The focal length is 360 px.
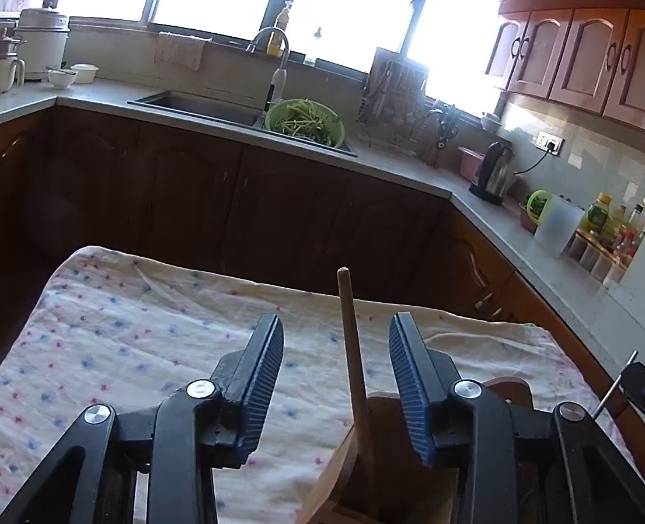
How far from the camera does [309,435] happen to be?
1.023ft

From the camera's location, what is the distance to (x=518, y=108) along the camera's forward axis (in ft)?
5.322

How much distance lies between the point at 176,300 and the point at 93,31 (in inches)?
65.86

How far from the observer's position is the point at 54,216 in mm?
1086

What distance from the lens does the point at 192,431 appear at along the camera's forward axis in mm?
69

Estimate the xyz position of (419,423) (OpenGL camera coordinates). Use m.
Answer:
(0.023, -0.040, -0.080)

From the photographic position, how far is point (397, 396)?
0.193m

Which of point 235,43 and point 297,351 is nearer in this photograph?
point 297,351

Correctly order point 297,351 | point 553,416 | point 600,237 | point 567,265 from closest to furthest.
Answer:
1. point 553,416
2. point 297,351
3. point 567,265
4. point 600,237

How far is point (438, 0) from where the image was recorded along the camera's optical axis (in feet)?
4.718

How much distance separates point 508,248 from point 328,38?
1.315 metres

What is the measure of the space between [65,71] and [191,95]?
596 mm

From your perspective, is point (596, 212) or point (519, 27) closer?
point (596, 212)

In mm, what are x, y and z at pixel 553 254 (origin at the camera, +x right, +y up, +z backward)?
(690, 10, -924)

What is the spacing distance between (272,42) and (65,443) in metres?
1.631

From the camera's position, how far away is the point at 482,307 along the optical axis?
35.86 inches

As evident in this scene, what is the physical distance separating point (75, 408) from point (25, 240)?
1097mm

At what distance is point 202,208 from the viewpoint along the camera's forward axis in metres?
1.143

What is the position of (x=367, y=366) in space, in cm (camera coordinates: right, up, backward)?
(5.2, -12.4, -41.4)

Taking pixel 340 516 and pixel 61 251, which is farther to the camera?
pixel 61 251

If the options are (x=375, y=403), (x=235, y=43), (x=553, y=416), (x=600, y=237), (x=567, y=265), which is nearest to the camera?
(x=553, y=416)

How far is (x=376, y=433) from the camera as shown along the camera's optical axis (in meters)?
0.192

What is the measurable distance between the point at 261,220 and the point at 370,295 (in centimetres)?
50.7
